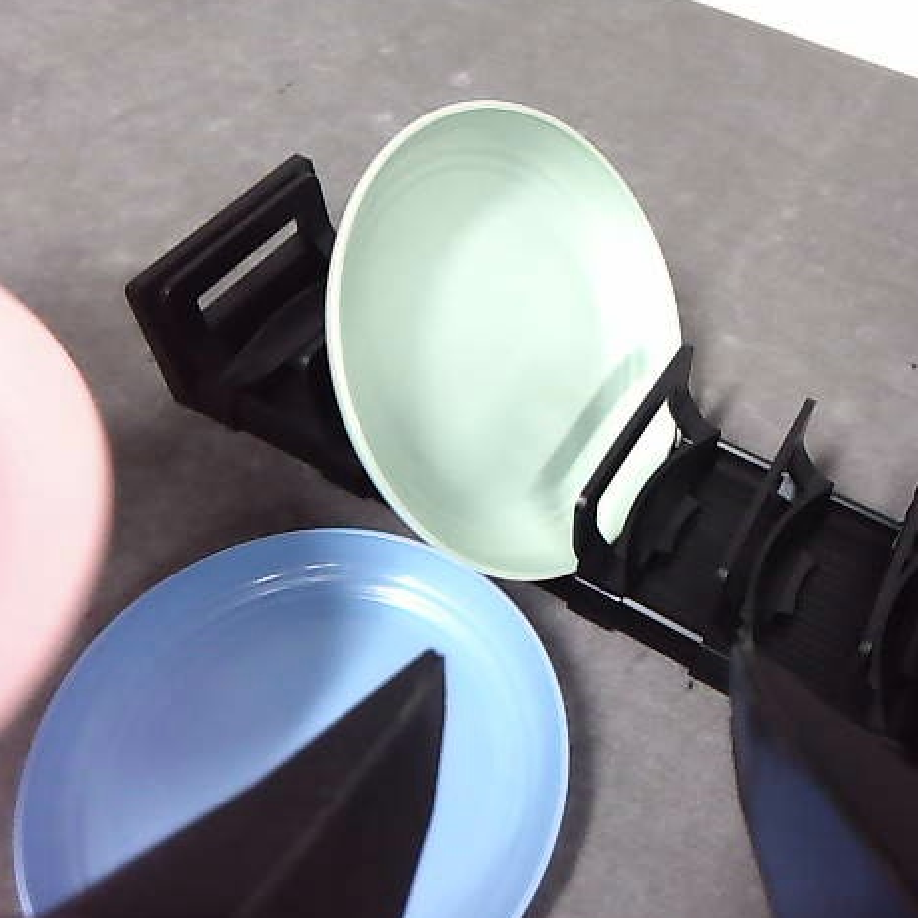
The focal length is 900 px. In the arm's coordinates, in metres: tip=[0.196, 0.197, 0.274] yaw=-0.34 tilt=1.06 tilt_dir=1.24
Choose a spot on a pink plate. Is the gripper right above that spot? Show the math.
Pink plate: at (22, 455)
Going straight down, the gripper lands: below the picture
Error right in the picture ≈ -0.184 m
Error up in the picture ≈ 0.131 m
Picture right, in the arm's axes = (cos(yaw), sin(yaw)) = (cos(-0.34), sin(-0.34)) = (0.943, -0.333)
Picture up, in the arm's axes = (-sin(yaw), cos(yaw)) = (0.333, 0.943)
Move = error right × picture right + error up × picture up = -0.184 × (0.943, -0.333) + 0.131 × (0.333, 0.943) = (-0.130, 0.185) m
Goal = tip + move = (0.196, 0.197) + (-0.130, 0.185) = (0.066, 0.382) m
Distance to move = √((-0.130)² + 0.185²) = 0.226 m
Lined up (within 0.02 m)? 0.226 ≥ 0.02, so no
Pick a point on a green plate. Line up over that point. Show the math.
Green plate: at (504, 325)
Going straight down, the gripper lands: below the picture
Error right in the picture ≈ -0.040 m
Error up in the picture ≈ 0.250 m
Picture right, in the arm's axes = (cos(yaw), sin(yaw)) = (cos(-0.34), sin(-0.34)) = (0.943, -0.333)
Picture up, in the arm's axes = (-sin(yaw), cos(yaw)) = (0.333, 0.943)
Move = error right × picture right + error up × picture up = -0.040 × (0.943, -0.333) + 0.250 × (0.333, 0.943) = (0.046, 0.249) m
Goal = tip + move = (0.196, 0.197) + (0.046, 0.249) = (0.242, 0.446) m
Distance to move = √(0.046² + 0.249²) = 0.253 m
Lined up before moving (within 0.02 m)? 0.253 ≥ 0.02, so no
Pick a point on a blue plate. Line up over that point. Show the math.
Blue plate: at (239, 656)
Going straight down, the gripper lands: below the picture
Error right in the picture ≈ -0.148 m
Error up in the picture ≈ 0.122 m
Picture right, in the arm's axes = (cos(yaw), sin(yaw)) = (cos(-0.34), sin(-0.34)) = (0.943, -0.333)
Picture up, in the arm's axes = (-sin(yaw), cos(yaw)) = (0.333, 0.943)
Move = error right × picture right + error up × picture up = -0.148 × (0.943, -0.333) + 0.122 × (0.333, 0.943) = (-0.099, 0.164) m
Goal = tip + move = (0.196, 0.197) + (-0.099, 0.164) = (0.097, 0.361) m
Distance to move = √((-0.099)² + 0.164²) = 0.192 m
Lined up before moving (within 0.02 m)? 0.192 ≥ 0.02, so no
